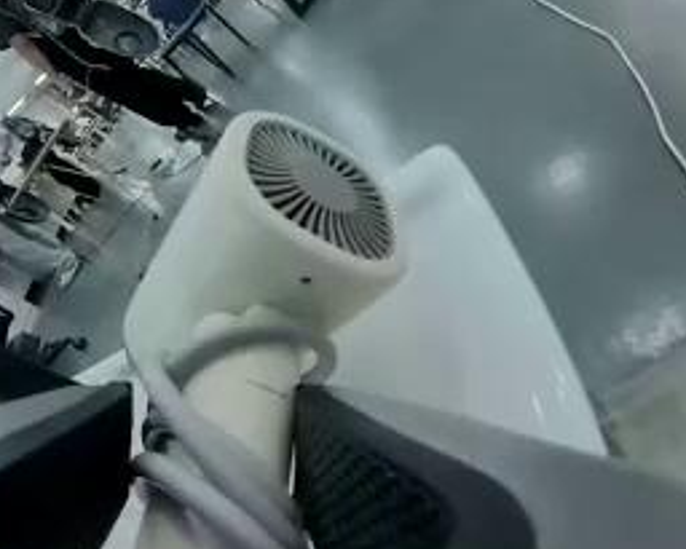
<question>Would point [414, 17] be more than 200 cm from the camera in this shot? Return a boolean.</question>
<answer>false</answer>
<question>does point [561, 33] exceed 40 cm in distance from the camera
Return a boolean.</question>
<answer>true</answer>
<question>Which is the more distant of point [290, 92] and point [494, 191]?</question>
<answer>point [290, 92]</answer>
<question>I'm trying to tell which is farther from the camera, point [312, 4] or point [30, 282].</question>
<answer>point [30, 282]</answer>
